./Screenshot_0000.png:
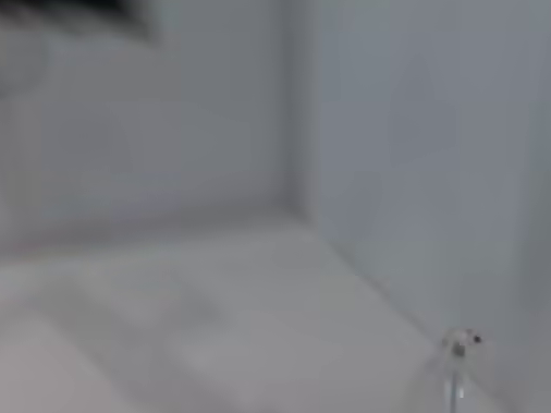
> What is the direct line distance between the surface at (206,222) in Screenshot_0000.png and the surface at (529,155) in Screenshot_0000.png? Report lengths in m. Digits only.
0.440
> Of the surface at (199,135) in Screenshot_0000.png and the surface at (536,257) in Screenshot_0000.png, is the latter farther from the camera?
no
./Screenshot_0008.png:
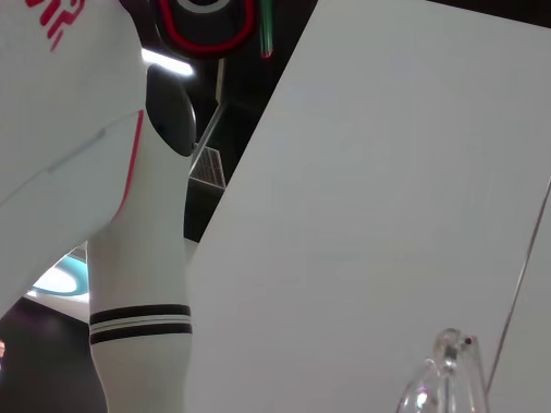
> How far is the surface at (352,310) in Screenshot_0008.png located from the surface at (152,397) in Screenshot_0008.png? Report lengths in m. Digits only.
0.445
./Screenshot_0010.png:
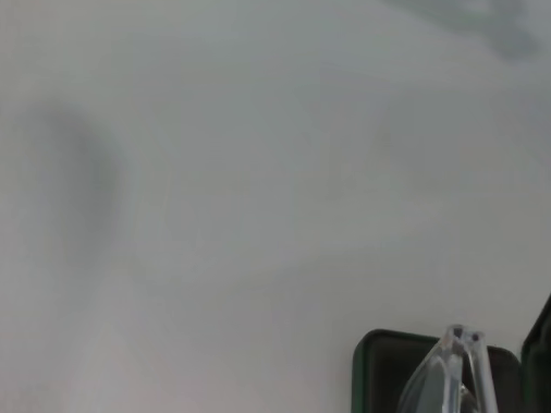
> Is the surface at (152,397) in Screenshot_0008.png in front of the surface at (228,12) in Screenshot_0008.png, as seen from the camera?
no
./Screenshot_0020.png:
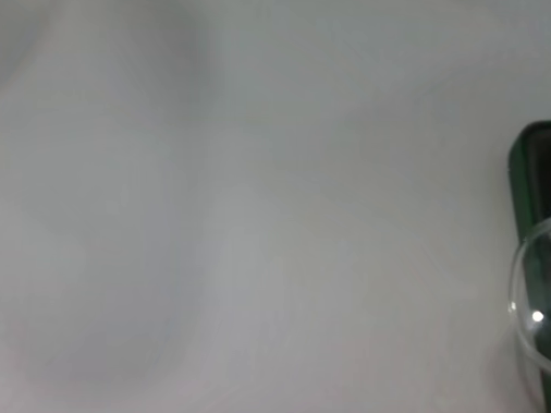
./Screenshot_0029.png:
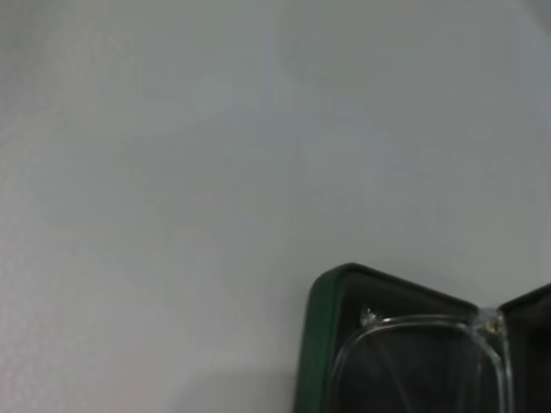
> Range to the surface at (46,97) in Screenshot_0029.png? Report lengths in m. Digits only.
0.213
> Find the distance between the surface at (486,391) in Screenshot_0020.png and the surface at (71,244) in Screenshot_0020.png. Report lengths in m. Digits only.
0.153
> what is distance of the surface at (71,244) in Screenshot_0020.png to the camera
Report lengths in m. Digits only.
0.240
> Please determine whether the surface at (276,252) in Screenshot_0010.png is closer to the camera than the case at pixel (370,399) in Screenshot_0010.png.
no
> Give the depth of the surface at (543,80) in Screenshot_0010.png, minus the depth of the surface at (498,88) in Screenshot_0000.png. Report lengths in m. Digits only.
-0.135
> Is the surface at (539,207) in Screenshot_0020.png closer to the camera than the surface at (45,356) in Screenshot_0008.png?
yes
